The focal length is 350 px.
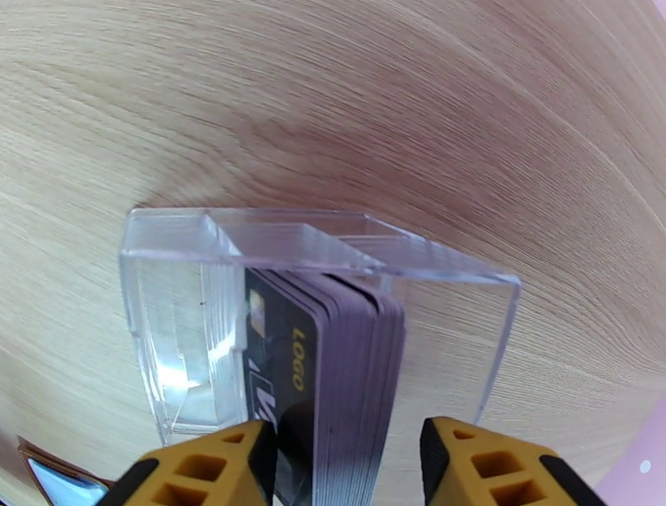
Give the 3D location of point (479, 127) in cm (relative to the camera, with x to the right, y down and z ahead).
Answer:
(5.5, -5.5, 13.0)

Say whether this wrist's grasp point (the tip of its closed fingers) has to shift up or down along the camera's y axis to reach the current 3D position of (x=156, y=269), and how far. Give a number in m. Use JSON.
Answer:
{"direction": "up", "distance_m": 0.046}

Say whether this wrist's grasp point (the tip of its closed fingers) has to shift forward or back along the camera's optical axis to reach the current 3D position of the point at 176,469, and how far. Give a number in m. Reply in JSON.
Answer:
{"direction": "back", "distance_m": 0.031}

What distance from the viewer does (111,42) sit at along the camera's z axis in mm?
89

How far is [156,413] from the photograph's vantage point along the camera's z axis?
0.455ft

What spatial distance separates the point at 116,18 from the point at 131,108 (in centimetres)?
4.4

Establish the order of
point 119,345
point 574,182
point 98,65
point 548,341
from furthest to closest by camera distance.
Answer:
point 548,341, point 574,182, point 119,345, point 98,65

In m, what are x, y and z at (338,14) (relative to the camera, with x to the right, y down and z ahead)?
(-0.003, -0.092, 0.106)

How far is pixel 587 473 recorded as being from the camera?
0.282 m

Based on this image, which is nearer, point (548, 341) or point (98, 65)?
point (98, 65)

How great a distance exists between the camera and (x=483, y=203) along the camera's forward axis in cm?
14.0

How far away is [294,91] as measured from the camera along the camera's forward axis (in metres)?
0.113

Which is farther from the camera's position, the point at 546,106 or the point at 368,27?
the point at 546,106

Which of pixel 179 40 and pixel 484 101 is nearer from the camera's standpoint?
pixel 179 40

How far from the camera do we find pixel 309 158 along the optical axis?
0.122 meters

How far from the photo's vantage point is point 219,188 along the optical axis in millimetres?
118

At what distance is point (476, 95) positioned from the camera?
0.412 ft

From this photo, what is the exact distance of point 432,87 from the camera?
0.399ft

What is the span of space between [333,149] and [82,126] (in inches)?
4.03

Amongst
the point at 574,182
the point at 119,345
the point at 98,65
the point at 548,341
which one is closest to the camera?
the point at 98,65

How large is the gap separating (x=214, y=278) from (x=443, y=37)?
0.429 ft

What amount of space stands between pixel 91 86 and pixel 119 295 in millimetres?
87

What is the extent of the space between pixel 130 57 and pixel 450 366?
0.198 m

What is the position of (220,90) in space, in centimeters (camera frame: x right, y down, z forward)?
(-4.4, -6.0, 10.7)

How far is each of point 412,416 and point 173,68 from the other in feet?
0.631

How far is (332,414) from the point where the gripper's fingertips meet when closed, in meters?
0.020

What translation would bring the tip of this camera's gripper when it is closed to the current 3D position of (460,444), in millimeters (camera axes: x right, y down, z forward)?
(25, -6, -19)
